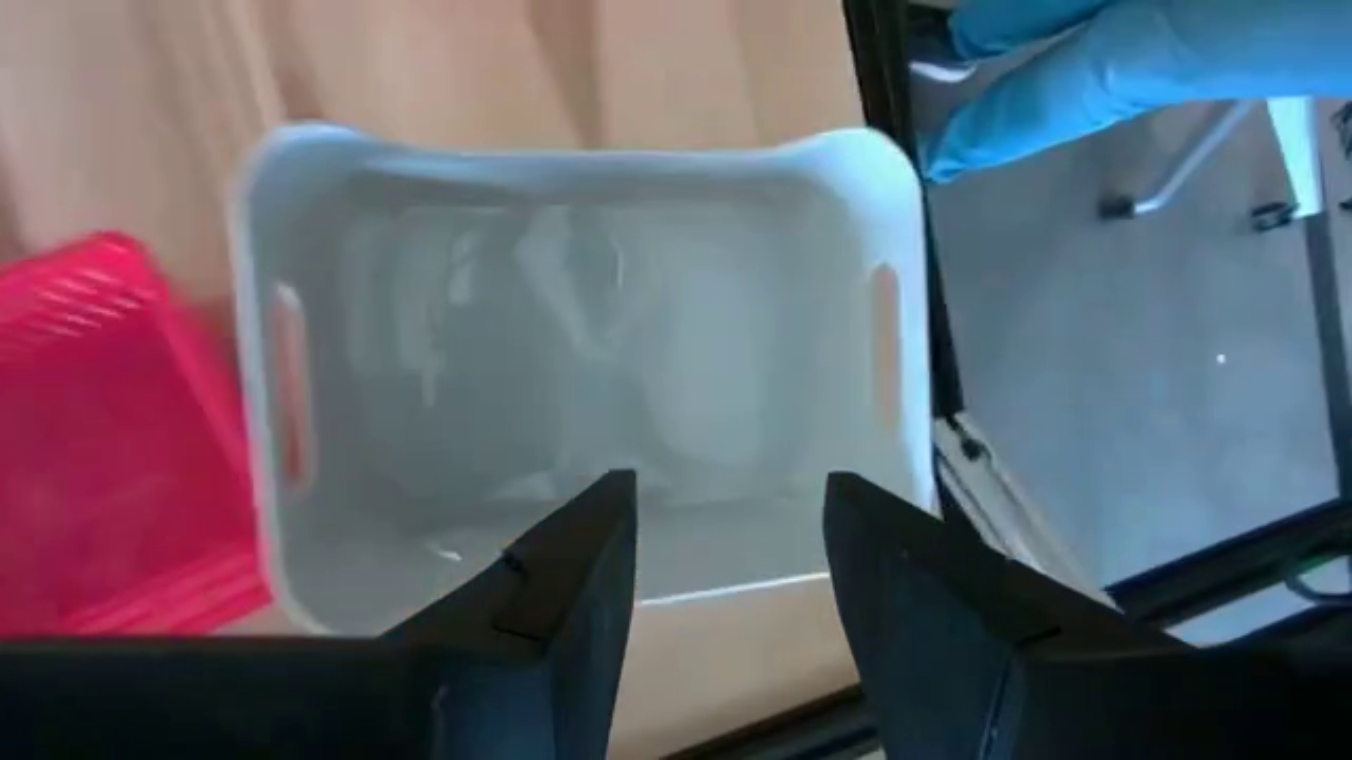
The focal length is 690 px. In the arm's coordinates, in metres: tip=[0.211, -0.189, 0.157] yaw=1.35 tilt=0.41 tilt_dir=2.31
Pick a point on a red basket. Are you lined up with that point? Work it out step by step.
Red basket: pixel (129, 560)
Spot straight below the gripper: (605, 425)
Error right in the image ≈ -0.167 m
Error up in the image ≈ -0.044 m
Image right, in the arm's axes = (cos(yaw), sin(yaw)) = (cos(1.35), sin(1.35)) = (0.219, 0.976)
Image up, in the arm's axes = (-sin(yaw), cos(yaw)) = (-0.976, 0.219)
Move = error right · image right + error up · image up = -0.167 · (0.219, 0.976) + (-0.044) · (-0.976, 0.219) = (0.006, -0.173) m
New position = tip + move = (0.211, -0.189) + (0.006, -0.173) = (0.217, -0.362) m
Distance to move = √(0.006² + (-0.173)²) = 0.173 m
Lined up (within 0.02 m)? 0.173 ≥ 0.02, so no
